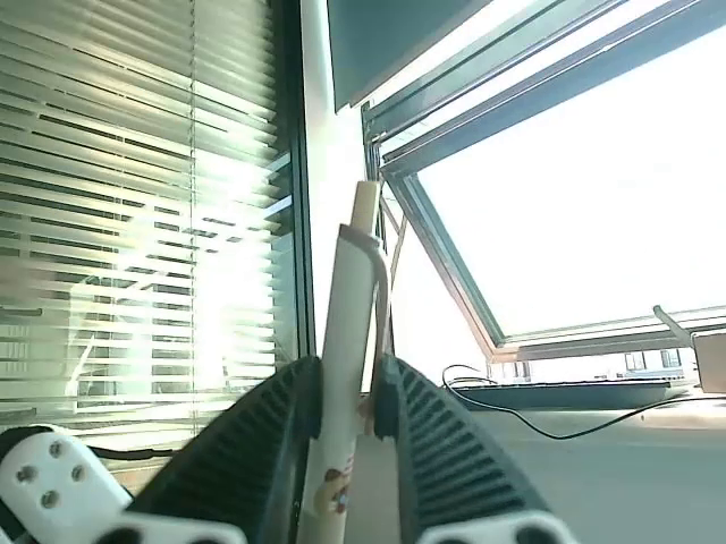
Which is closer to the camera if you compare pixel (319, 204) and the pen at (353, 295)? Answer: The pen at (353, 295), by the look of it.
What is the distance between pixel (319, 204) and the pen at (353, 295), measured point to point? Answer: roughly 81.0 cm
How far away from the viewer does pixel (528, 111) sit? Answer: I'd say 78.5 cm.
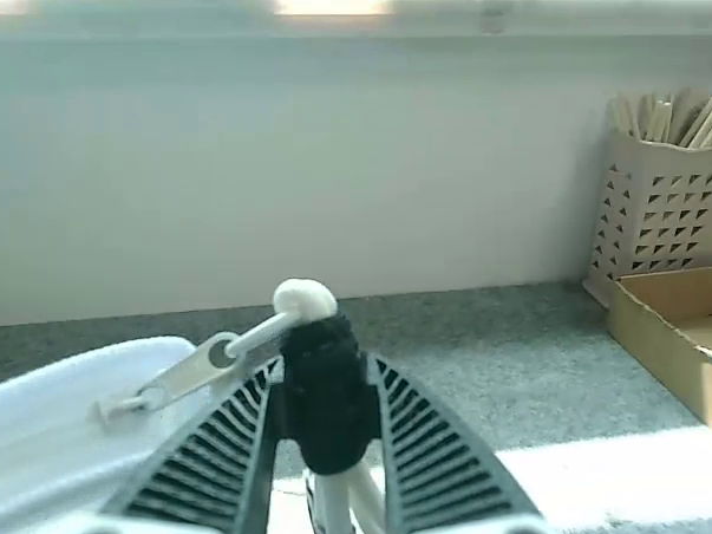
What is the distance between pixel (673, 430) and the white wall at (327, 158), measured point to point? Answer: roughly 33.9 cm
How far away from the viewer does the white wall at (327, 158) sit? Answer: I'd say 47.8 cm.
